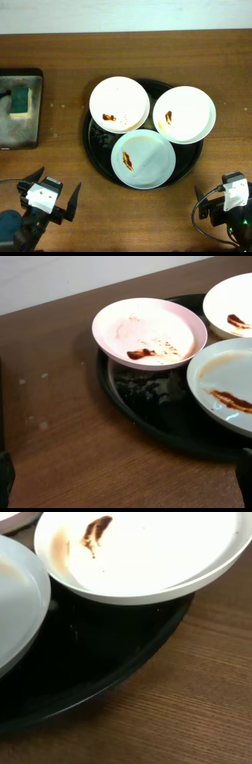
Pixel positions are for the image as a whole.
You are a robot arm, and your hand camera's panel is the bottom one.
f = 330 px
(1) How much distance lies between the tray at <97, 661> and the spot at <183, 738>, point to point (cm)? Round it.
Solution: ~8 centimeters
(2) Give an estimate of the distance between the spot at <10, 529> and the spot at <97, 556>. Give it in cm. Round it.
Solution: ~10 centimeters
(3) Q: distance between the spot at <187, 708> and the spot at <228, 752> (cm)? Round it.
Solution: ~4 centimeters
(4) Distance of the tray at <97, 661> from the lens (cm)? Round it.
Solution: ~23 centimeters
